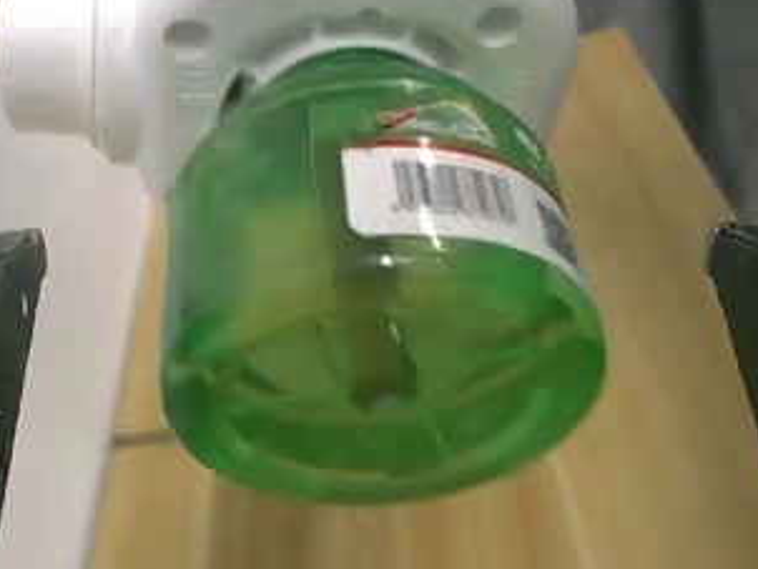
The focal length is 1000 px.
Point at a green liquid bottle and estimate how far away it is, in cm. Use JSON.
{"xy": [400, 276], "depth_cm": 8.5}
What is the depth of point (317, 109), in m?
0.098
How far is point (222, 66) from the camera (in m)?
0.114
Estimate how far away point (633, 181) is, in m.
0.461
